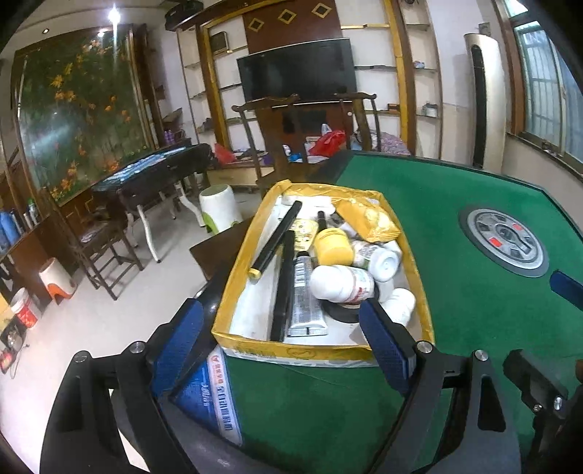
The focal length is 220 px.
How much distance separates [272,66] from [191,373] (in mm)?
2368

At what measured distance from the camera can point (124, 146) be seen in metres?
1.989

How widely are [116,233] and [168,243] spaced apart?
485 mm

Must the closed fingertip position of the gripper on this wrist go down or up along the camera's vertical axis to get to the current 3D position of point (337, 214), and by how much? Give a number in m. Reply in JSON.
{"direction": "up", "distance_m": 0.070}

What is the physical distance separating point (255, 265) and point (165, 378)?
0.573 ft

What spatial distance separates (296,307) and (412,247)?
183mm

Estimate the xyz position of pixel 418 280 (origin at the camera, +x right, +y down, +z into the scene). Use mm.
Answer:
(134, 40, 186)

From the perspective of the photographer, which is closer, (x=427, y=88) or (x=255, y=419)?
(x=255, y=419)

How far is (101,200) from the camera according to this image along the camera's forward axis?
4.127 feet

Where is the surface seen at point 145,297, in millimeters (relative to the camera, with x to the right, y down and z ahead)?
(-880, 381, 1245)

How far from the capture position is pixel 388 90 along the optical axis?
1.543 metres

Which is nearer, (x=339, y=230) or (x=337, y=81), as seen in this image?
(x=339, y=230)

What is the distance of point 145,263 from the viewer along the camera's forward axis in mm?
1544

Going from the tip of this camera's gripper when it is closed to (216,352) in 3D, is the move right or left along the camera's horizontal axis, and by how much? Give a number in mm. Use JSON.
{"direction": "left", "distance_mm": 61}

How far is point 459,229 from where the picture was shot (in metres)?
0.279

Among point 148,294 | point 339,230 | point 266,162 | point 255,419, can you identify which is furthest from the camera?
point 266,162

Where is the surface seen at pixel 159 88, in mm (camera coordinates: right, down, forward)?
(-1624, -2016, 2192)

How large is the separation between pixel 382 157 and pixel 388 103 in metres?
1.565

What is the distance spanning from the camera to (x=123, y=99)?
1.782 metres

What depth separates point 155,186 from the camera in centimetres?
124.5

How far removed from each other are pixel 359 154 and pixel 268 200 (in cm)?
47.5

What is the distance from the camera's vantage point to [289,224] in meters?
0.283

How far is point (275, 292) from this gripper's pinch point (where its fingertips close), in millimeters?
102

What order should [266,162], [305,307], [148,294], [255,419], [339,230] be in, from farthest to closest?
[266,162]
[148,294]
[339,230]
[305,307]
[255,419]

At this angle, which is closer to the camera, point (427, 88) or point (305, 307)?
point (305, 307)

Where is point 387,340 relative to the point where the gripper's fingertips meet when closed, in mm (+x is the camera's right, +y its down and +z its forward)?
(42, 5, -55)

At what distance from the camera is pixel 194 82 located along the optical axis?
6.837 feet
